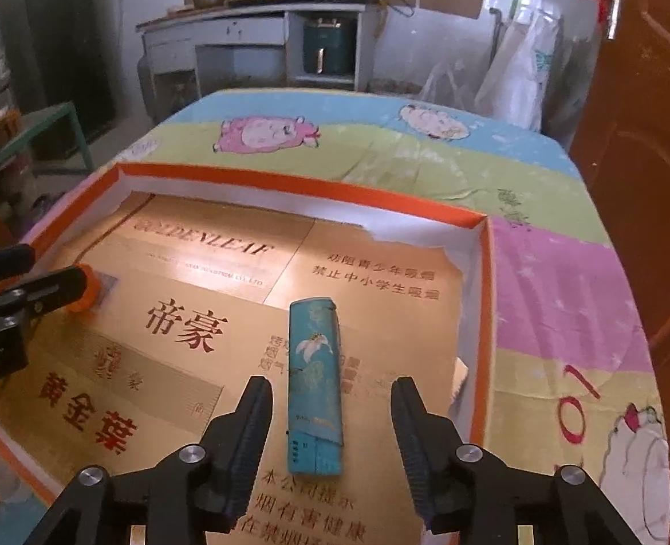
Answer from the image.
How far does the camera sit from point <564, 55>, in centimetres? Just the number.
102.4
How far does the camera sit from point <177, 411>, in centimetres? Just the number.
14.4
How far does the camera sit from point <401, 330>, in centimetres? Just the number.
17.5
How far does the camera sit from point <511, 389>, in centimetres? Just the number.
15.8
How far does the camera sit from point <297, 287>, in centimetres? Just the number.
19.6
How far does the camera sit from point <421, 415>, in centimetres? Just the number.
9.2
